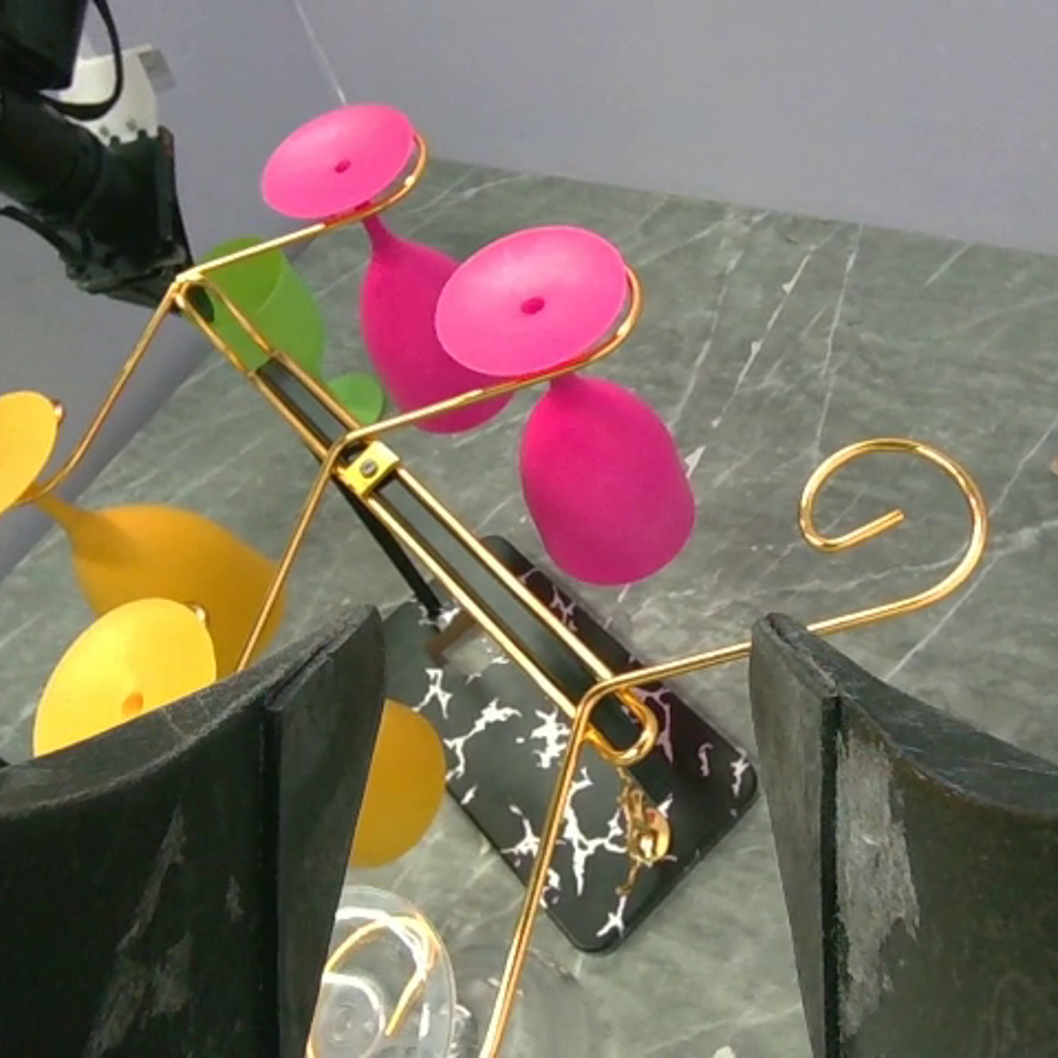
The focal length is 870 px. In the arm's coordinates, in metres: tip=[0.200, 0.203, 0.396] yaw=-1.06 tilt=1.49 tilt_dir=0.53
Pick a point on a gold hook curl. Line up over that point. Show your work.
Gold hook curl: at (624, 682)
Going straight down, the gripper lands at: (752, 960)
Offset right in the image ≈ -0.013 m
Offset up in the image ≈ 0.037 m
Image right, in the arm's axes = (cos(yaw), sin(yaw)) = (cos(-1.06), sin(-1.06)) = (0.489, -0.872)
Image up, in the arm's axes = (-sin(yaw), cos(yaw)) = (0.872, 0.489)
Move = offset right × image right + offset up × image up = -0.013 × (0.489, -0.872) + 0.037 × (0.872, 0.489) = (0.026, 0.029) m
New position = tip + move = (0.200, 0.203) + (0.026, 0.029) = (0.226, 0.232) m
Length of the move = √(0.026² + 0.029²) = 0.039 m
Lined up before moving (within 0.02 m)? 0.039 ≥ 0.02, so no
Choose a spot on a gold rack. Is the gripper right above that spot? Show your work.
Gold rack: at (360, 472)
Going straight down, the gripper lands at: (752, 960)
Offset right in the image ≈ -0.112 m
Offset up in the image ≈ 0.128 m
Image right, in the arm's axes = (cos(yaw), sin(yaw)) = (cos(-1.06), sin(-1.06)) = (0.489, -0.872)
Image up, in the arm's axes = (-sin(yaw), cos(yaw)) = (0.872, 0.489)
Move = offset right × image right + offset up × image up = -0.112 × (0.489, -0.872) + 0.128 × (0.872, 0.489) = (0.057, 0.160) m
New position = tip + move = (0.200, 0.203) + (0.057, 0.160) = (0.257, 0.363) m
Length of the move = √(0.057² + 0.160²) = 0.170 m
Lined up (within 0.02 m)? 0.170 ≥ 0.02, so no
